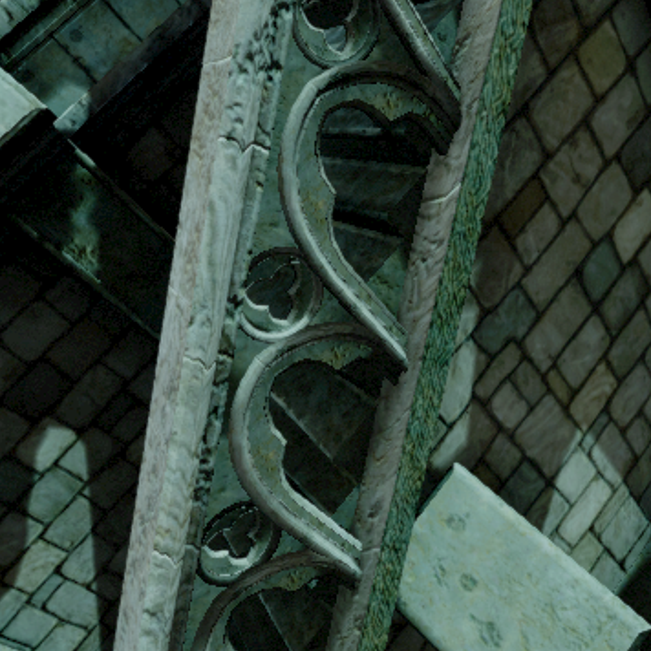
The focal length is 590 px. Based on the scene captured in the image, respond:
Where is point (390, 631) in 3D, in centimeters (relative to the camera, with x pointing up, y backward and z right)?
(-168, -341, 36)

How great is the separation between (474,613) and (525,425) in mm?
1053

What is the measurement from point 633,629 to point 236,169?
280cm

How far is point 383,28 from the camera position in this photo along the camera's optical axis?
222cm

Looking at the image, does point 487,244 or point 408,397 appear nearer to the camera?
point 408,397

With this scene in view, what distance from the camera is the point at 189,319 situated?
6.84ft

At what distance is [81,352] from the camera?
4.61 meters

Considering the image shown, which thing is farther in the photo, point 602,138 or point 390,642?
point 390,642

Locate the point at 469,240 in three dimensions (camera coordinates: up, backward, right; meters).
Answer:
(0.39, -2.59, 0.64)

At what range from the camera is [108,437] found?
16.2 ft

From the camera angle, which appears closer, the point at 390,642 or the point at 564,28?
the point at 564,28

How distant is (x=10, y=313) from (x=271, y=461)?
9.07 ft

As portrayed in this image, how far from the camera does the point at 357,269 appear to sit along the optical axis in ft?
9.27

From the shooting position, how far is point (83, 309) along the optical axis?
4.52 meters

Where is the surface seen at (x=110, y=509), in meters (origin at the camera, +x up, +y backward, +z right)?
(-1.53, -5.14, -1.82)

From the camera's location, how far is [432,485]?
10.6 feet

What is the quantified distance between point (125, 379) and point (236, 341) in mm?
2859

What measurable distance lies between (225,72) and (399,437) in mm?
1764

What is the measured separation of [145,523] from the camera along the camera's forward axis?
2.41m

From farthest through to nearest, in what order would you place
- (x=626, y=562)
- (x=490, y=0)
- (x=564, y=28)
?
1. (x=626, y=562)
2. (x=564, y=28)
3. (x=490, y=0)

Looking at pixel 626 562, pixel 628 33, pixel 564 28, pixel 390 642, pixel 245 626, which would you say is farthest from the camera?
pixel 626 562

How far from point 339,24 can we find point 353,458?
2.54 m

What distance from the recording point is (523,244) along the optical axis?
3.04m
